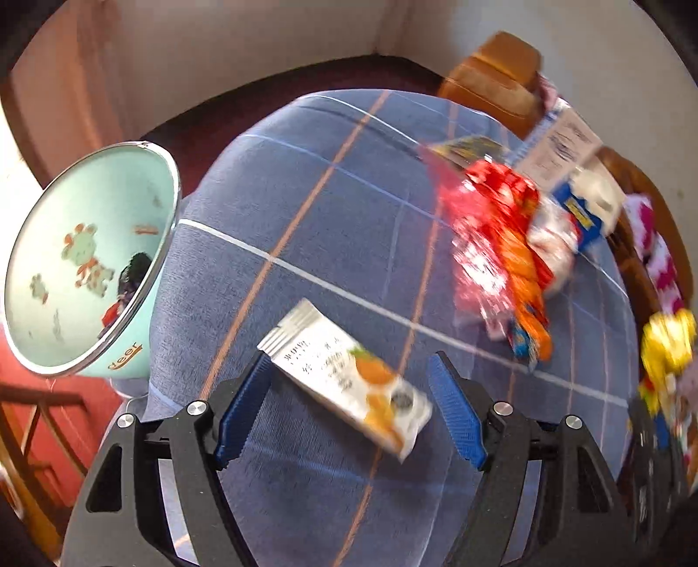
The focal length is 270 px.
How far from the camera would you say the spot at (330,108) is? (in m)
It's 0.21m away.
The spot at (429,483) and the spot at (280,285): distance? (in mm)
About 140mm, straight-line.
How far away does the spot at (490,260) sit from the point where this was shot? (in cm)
About 14cm.
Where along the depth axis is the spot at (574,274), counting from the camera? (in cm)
Around 23cm.
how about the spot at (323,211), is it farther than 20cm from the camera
No.
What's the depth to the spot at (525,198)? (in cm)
Maybe 13cm.
